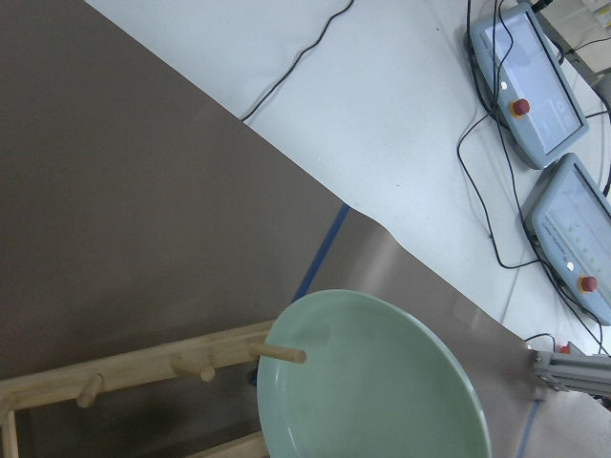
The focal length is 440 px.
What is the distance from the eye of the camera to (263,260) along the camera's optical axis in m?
0.461

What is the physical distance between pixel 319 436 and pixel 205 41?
47.1cm

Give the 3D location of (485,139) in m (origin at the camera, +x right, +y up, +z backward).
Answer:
(0.324, 0.164, -0.799)

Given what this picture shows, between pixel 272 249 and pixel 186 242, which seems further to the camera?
pixel 272 249

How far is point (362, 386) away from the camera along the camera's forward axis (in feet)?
1.062

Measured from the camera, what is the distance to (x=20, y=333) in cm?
35.1

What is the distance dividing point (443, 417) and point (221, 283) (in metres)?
0.241

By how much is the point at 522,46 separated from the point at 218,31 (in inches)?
23.76

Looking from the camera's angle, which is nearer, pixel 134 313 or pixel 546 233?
pixel 134 313

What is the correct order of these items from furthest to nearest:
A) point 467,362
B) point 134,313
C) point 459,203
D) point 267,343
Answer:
point 459,203 > point 467,362 > point 134,313 > point 267,343

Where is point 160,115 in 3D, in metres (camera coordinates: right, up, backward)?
(-0.141, 0.113, -0.433)

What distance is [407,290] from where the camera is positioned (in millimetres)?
544

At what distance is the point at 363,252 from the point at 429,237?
0.220 metres

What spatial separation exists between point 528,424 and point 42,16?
2.437 ft

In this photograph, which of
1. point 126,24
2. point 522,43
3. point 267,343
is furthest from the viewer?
point 522,43

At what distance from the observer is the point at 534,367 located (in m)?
0.619

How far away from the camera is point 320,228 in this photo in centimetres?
49.8

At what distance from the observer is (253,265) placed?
1.492ft

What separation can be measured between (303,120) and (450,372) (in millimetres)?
434

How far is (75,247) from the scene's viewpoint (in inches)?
14.93

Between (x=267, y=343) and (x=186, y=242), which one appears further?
(x=186, y=242)

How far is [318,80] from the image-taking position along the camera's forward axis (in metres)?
0.636

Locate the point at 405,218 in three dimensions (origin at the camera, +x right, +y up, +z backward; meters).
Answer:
(0.153, 0.020, -0.681)
